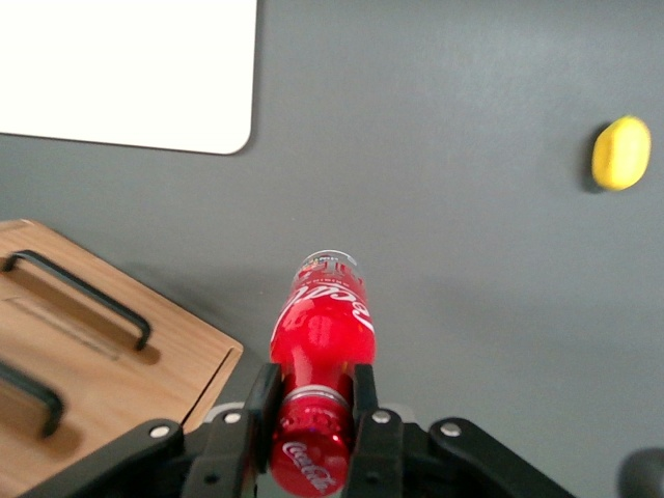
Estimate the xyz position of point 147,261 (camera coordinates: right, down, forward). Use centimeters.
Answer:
(-25.9, 1.7, 54.5)

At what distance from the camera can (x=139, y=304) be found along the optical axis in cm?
50.4

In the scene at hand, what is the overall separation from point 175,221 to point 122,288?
109 mm

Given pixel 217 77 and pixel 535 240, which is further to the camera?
pixel 535 240

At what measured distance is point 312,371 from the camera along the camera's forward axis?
0.14 meters

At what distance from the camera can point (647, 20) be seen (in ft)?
1.58

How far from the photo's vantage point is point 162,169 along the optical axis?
1.697 feet

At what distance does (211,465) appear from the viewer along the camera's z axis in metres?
0.09

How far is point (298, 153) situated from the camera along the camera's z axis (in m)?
0.51

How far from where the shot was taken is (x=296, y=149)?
51.2cm

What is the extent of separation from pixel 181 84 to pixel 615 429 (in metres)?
0.79

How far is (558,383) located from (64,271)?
2.179 ft

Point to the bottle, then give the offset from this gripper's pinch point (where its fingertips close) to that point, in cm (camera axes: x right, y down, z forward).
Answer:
(323, 317), offset (0.4, -2.4, 1.4)

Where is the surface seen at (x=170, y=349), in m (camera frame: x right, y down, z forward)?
(-0.194, 0.116, 0.464)

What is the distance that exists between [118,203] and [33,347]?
227 millimetres

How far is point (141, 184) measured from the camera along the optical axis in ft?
1.71

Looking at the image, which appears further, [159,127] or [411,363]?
[411,363]

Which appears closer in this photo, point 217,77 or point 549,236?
point 217,77
